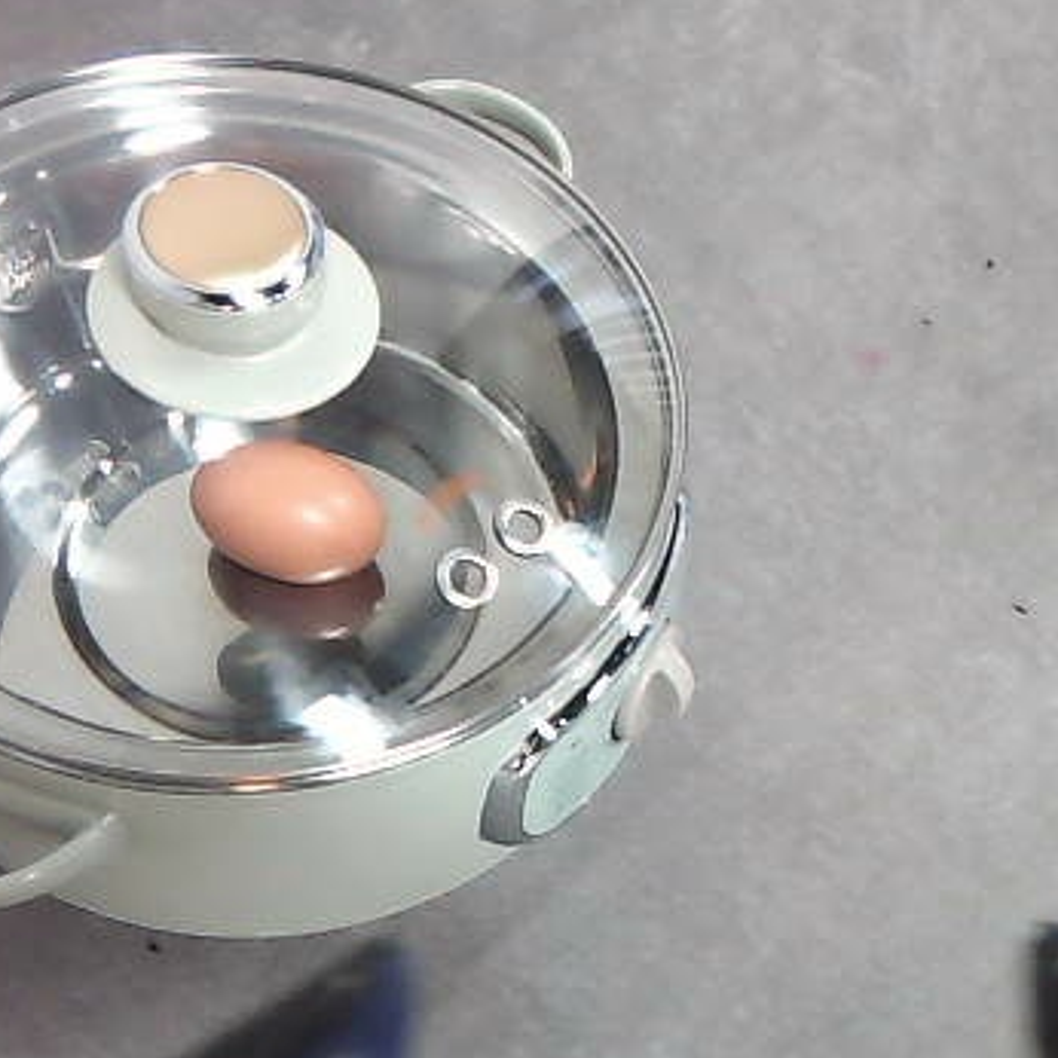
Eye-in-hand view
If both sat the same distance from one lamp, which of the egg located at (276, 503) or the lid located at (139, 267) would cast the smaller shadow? The egg
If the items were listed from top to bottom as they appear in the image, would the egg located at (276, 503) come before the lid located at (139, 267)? No
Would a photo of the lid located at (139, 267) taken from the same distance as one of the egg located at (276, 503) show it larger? Yes
